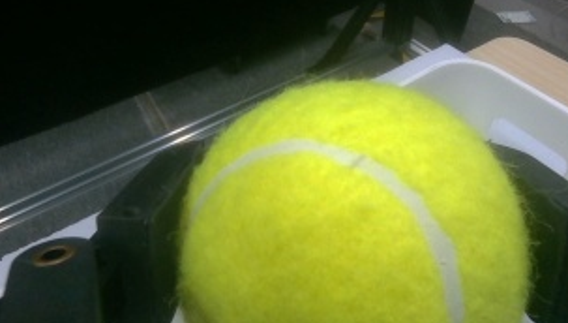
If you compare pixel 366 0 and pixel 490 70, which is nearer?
pixel 490 70

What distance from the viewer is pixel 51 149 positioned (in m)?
1.212

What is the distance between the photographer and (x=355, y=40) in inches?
58.15

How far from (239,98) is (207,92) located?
11.1cm

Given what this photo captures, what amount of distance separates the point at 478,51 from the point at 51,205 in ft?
3.531

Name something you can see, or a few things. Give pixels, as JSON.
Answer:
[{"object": "yellow tennis ball", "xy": [347, 224]}]

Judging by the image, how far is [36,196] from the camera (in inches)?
43.16

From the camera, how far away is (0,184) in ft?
3.728

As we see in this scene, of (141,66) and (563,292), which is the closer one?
(563,292)

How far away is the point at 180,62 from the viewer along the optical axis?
104.2 cm

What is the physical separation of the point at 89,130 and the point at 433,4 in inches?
44.49

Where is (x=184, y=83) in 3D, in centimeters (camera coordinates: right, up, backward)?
(-33.1, 26.3, -137.2)

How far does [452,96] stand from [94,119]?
1276 mm

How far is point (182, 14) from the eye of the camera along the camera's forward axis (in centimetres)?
95.2

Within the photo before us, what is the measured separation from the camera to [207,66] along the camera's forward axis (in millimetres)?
1099

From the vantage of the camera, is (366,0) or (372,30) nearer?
(366,0)

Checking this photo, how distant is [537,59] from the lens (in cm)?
37.6

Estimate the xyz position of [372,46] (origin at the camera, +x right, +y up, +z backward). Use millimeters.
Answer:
(328, 428, -1474)
